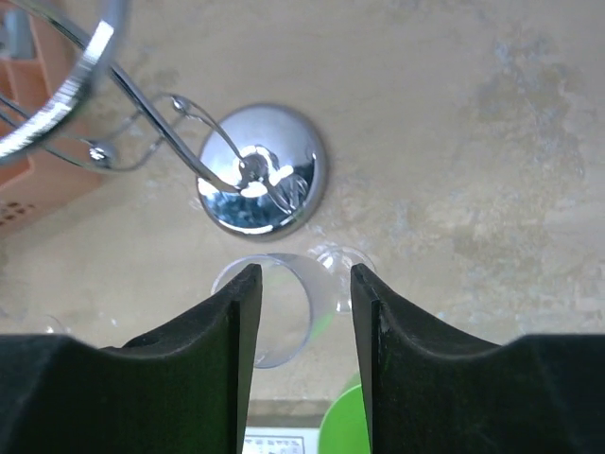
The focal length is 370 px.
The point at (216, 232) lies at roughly 0.42 m from the camera.
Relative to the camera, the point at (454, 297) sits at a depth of 0.35 m.
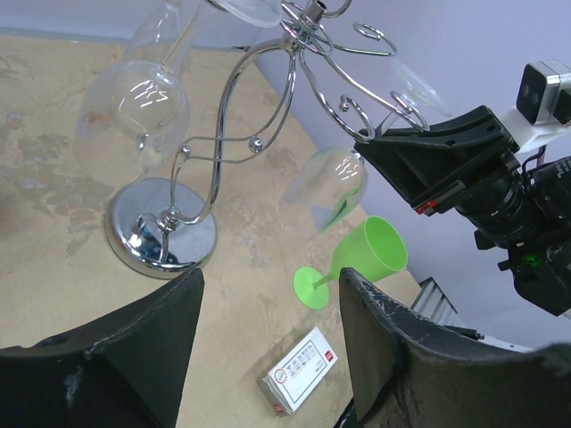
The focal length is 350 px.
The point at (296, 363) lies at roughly 0.44 m from the camera.
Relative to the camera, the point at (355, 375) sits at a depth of 0.11 m.
